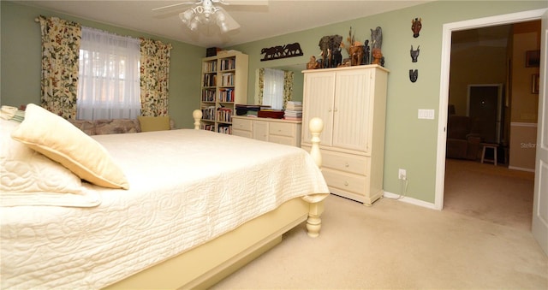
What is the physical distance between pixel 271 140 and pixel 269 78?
1192 mm

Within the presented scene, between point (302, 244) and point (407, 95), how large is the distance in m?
2.18

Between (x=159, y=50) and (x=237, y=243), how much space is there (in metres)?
4.18

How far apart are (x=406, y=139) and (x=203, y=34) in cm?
346

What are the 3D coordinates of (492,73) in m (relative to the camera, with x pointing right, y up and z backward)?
(5.45, 1.77, -6.89)

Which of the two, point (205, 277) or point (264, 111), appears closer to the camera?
point (205, 277)

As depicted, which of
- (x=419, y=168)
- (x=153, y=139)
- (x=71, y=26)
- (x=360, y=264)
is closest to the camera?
(x=360, y=264)

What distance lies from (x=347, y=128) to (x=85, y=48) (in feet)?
12.5

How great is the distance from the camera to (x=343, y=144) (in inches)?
128

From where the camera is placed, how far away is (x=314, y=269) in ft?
5.84

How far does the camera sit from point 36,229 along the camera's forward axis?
2.73ft

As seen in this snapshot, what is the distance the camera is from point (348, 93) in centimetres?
317

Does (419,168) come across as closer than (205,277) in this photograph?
No

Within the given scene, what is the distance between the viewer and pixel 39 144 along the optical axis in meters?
0.88

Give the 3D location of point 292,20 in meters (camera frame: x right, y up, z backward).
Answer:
(0.25, 1.69, -3.74)

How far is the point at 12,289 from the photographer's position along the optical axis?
80 cm

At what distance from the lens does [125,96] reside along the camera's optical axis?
14.4ft

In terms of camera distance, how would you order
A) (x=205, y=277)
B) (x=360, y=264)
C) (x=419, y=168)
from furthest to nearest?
(x=419, y=168) > (x=360, y=264) > (x=205, y=277)

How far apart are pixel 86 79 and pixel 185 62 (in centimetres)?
169

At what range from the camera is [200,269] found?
1.36 m

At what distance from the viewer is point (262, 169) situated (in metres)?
1.70

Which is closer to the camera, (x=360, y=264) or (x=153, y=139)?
(x=360, y=264)

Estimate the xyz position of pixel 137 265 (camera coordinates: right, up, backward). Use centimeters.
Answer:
(-53, -47, -108)
